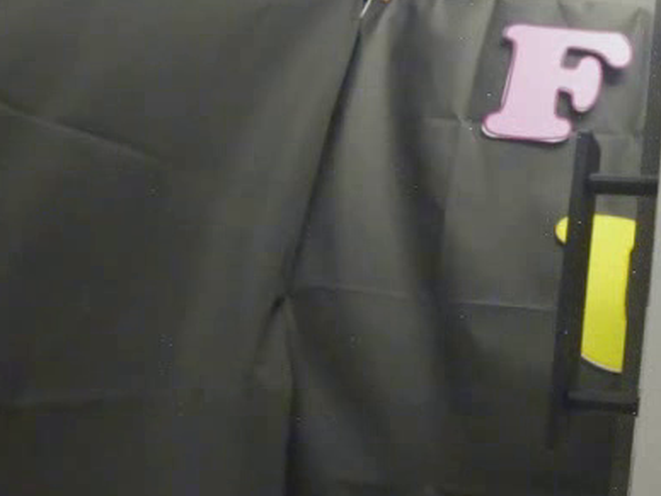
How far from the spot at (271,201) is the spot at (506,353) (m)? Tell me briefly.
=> I get 0.588 meters.
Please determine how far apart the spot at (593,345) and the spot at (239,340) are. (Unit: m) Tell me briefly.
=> Somewhere around 0.683 meters.
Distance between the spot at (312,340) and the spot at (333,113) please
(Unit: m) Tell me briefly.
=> Estimated: 0.585 meters.
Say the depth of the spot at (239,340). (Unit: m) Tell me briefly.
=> Close to 1.027 meters.
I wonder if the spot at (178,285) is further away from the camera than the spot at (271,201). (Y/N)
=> N.
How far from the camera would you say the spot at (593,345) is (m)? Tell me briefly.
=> 0.926 meters.
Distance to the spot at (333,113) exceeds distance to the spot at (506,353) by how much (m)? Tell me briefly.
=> About 0.282 meters further away.
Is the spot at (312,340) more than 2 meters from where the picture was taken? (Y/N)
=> N.
